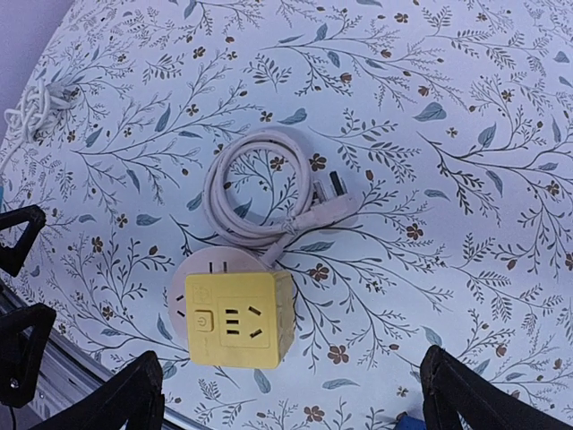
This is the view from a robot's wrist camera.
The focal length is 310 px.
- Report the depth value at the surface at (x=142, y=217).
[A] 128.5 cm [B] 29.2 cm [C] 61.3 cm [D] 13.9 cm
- B
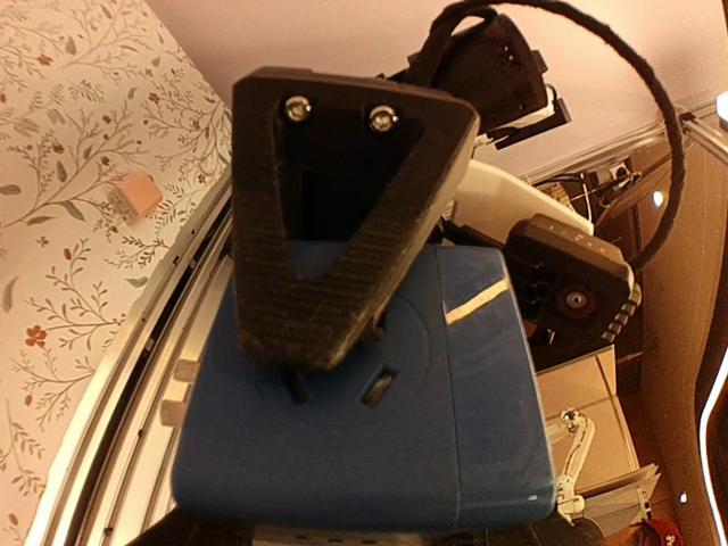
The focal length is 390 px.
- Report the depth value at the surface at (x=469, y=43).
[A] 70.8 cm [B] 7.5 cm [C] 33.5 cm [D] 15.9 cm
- D
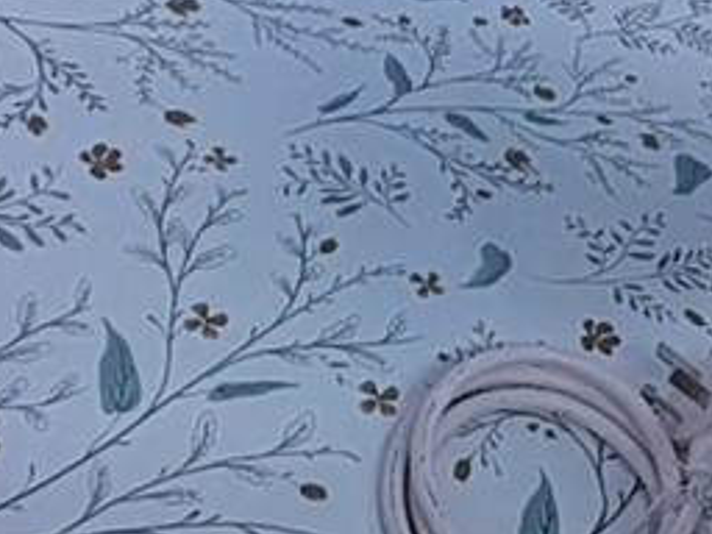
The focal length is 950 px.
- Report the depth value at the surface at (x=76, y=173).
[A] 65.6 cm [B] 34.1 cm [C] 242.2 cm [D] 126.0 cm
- B
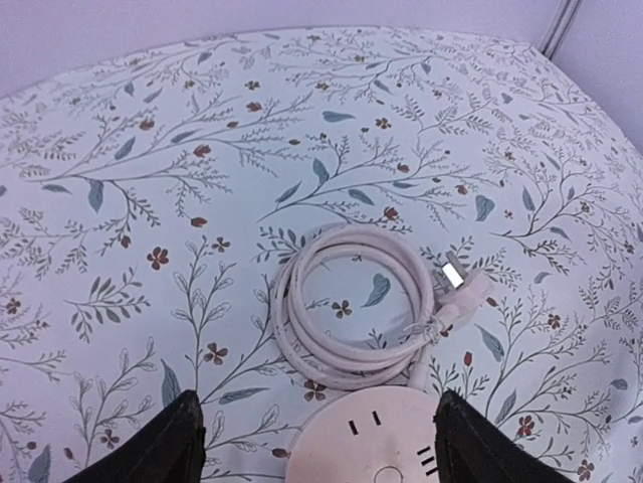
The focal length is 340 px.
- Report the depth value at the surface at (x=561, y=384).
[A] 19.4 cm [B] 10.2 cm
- A
